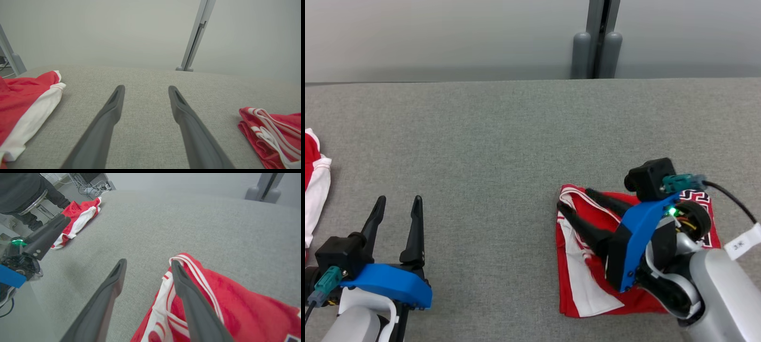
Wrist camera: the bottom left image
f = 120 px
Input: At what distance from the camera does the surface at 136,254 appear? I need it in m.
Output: approximately 0.251 m
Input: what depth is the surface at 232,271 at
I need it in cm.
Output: approximately 17.7 cm
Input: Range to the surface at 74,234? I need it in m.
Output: approximately 0.373 m
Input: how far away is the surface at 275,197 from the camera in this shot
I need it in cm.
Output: approximately 41.4 cm
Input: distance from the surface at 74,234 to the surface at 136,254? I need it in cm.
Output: approximately 25.9 cm
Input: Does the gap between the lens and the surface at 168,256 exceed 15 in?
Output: no
